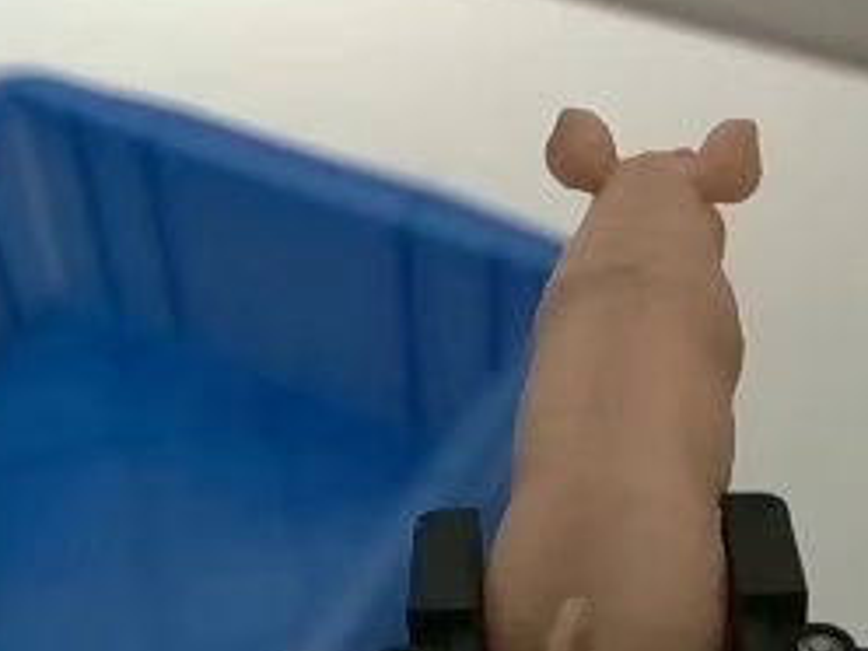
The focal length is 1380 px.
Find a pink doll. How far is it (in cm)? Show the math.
Position in the image: (635, 404)
Edge pixels: (515, 450), (732, 466)
Apparent size = sqrt((732 - 515)^2 + (466 - 450)^2) = 218 px
Real size: about 2.7 cm
Distance = focal length * real size / apparent size = 1380 * 2.7 / 218 = 17.1 cm
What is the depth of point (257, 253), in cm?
34.1
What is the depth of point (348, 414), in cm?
35.6
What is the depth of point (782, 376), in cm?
37.8
